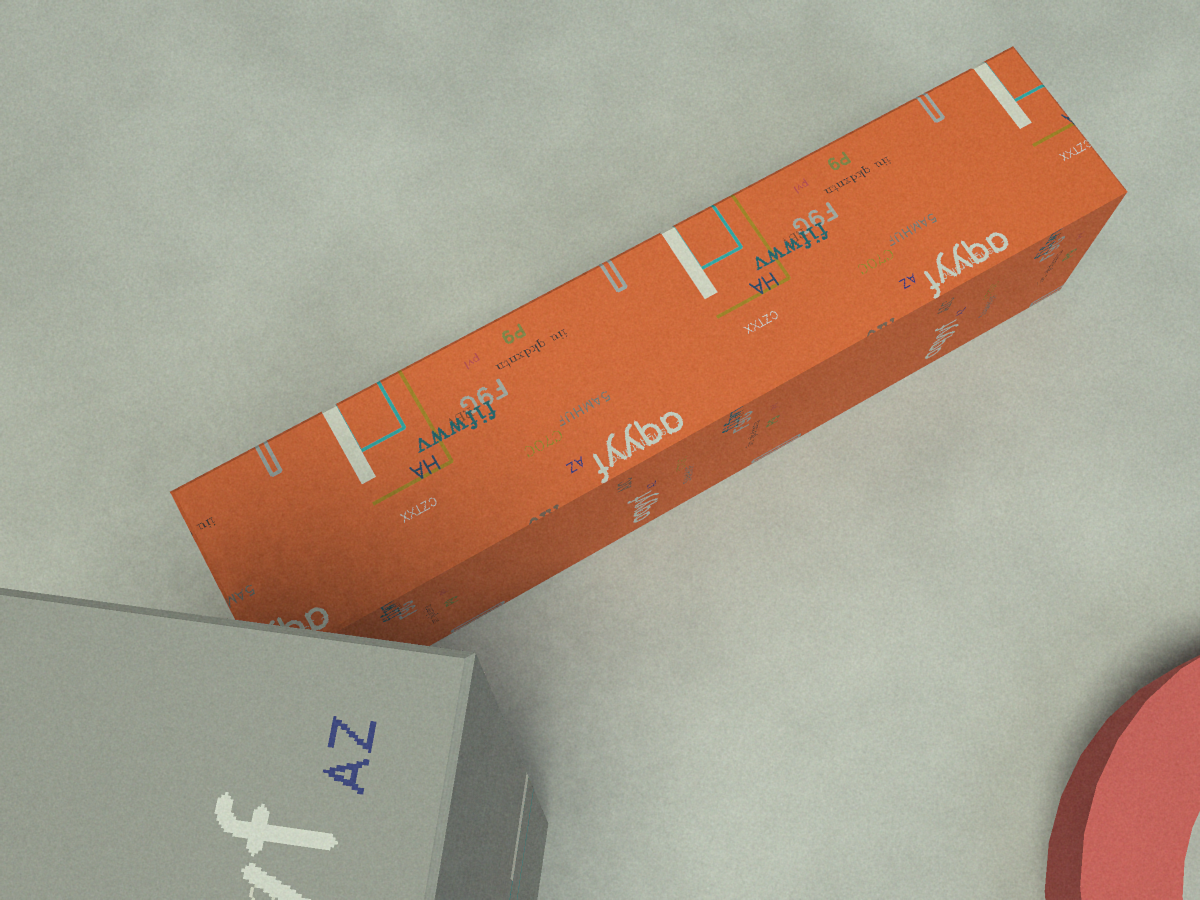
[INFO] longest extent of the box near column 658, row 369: 7.7 inches
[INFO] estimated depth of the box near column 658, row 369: 11.4 inches
